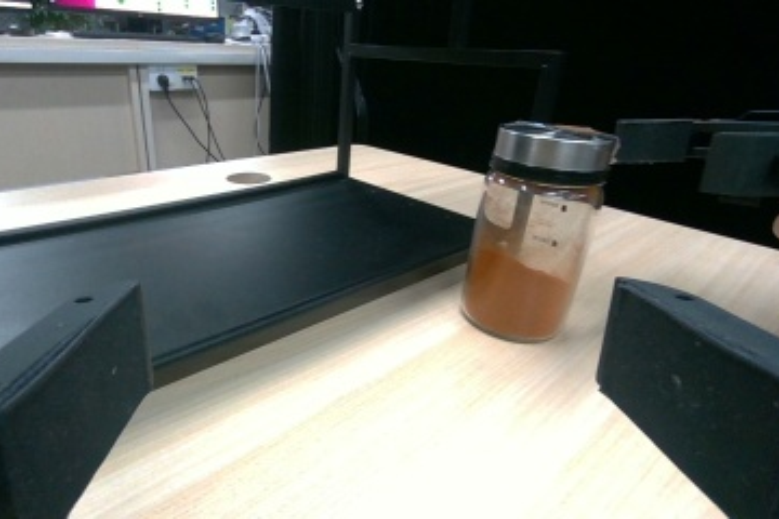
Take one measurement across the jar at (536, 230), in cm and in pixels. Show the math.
True span: about 5.4 cm
Edge pixels: (478, 215), (586, 244)
Span in pixels = sqrt((586 - 478)^2 + (244 - 215)^2) = 112 px
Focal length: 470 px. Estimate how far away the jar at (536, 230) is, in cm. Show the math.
Depth = focal length * true span / span in pixels = 470 * 5.4 / 112 = 22.7 cm
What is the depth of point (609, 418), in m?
0.21
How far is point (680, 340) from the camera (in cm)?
7.6
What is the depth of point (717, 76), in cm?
81.7
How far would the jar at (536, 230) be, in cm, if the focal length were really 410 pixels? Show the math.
Depth = focal length * true span / span in pixels = 410 * 5.4 / 112 = 19.8 cm
